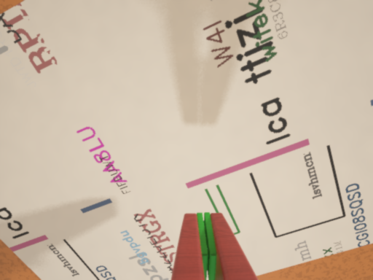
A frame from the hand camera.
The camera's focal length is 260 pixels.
- How far off are the gripper fingertips from the sheet of paper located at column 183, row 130 (meters)?
- About 0.05 m
